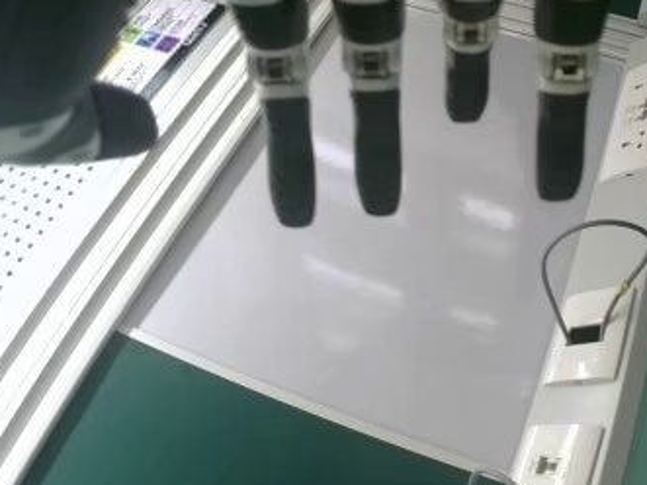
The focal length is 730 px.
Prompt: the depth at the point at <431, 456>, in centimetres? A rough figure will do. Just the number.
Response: 77

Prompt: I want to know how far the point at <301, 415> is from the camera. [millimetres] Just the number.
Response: 806

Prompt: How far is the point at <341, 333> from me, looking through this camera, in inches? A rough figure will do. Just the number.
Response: 34

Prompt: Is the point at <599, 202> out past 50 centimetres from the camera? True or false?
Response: true

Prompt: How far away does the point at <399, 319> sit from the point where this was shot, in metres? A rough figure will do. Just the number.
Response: 0.87

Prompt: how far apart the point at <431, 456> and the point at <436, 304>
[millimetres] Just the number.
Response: 192

